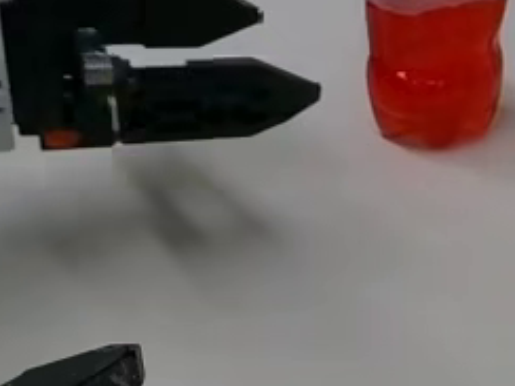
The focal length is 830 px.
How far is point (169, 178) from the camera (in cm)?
36.6
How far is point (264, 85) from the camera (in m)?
0.29
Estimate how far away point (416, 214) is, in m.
0.34
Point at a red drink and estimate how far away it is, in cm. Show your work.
Location: (435, 68)
Edge pixels: (370, 59), (501, 59)
Span in the image = 501 - 370 = 131 px
Real span ≈ 5.6 cm
Depth = focal length * real span / span in the image = 830 * 5.6 / 131 = 35.5 cm
